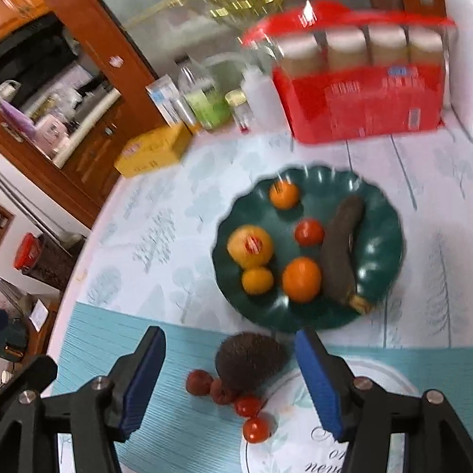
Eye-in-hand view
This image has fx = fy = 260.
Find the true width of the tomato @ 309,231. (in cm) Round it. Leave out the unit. 4
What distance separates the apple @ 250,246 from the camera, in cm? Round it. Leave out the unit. 30
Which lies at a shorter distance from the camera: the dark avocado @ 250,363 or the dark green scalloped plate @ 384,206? dark avocado
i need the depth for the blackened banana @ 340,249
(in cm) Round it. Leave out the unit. 27
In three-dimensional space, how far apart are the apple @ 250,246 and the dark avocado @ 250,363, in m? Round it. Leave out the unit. 0.13
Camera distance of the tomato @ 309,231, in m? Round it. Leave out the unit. 0.30
